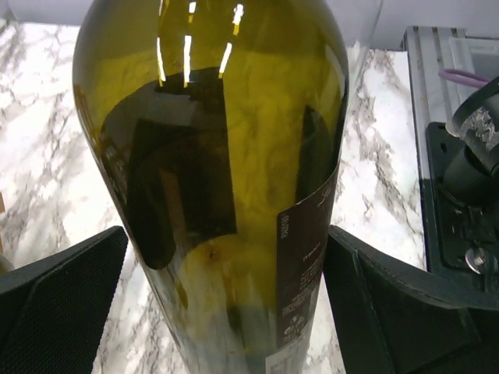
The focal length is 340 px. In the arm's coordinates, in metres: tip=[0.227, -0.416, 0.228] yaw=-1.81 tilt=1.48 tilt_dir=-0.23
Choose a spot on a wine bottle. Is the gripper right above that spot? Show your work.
Wine bottle: pixel (210, 77)
Spot straight below the gripper: (221, 233)
Offset right in the picture ~ 0.006 m (as if seen from straight overhead; perspective puts the point's pixel left of the landing spot)
Offset up in the picture ~ -0.010 m (as if seen from straight overhead; perspective puts the point's pixel above the landing spot)
Picture right, in the arm's axes = (cos(yaw), sin(yaw)) = (cos(-1.81), sin(-1.81)) = (-0.237, -0.972)
Picture up, in the arm's axes = (-sin(yaw), cos(yaw)) = (0.972, -0.237)
Move = offset right * picture right + offset up * picture up = 0.006 * (-0.237, -0.972) + (-0.010) * (0.972, -0.237) = (-0.011, -0.003) m
New position = tip + move = (0.227, -0.416) + (-0.011, -0.003) = (0.216, -0.419) m
Length of the move = sqrt((-0.011)**2 + (-0.003)**2) = 0.011 m
Lined up (within 0.02 m)? 0.011 < 0.02, so yes
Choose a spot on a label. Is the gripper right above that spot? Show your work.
Label: pixel (302, 222)
Spot straight below the gripper: (221, 233)
Offset right in the picture ~ 0.027 m
Offset up in the picture ~ -0.023 m (as if seen from straight overhead; perspective puts the point's pixel above the landing spot)
Picture right, in the arm's axes = (cos(yaw), sin(yaw)) = (cos(-1.81), sin(-1.81)) = (-0.237, -0.972)
Picture up, in the arm's axes = (-sin(yaw), cos(yaw)) = (0.972, -0.237)
Move = offset right * picture right + offset up * picture up = 0.027 * (-0.237, -0.972) + (-0.023) * (0.972, -0.237) = (-0.029, -0.021) m
New position = tip + move = (0.227, -0.416) + (-0.029, -0.021) = (0.198, -0.437) m
Length of the move = sqrt((-0.029)**2 + (-0.021)**2) = 0.036 m
Lined up (within 0.02 m)? 0.036 >= 0.02, so no
